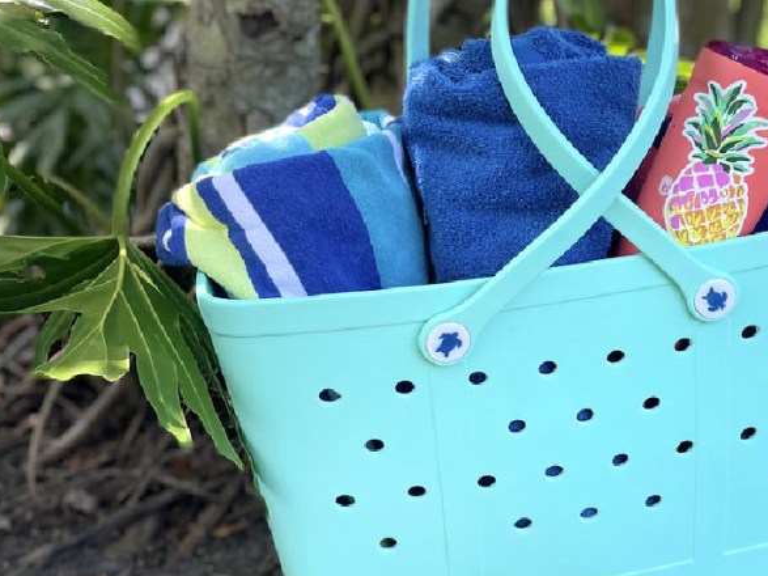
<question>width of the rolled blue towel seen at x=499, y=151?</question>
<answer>170 mm</answer>
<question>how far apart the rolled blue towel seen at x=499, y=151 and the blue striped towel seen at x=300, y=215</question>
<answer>142 mm</answer>
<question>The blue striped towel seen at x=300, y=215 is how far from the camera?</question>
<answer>1123 mm</answer>
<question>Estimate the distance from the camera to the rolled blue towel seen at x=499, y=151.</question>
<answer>1154 mm</answer>
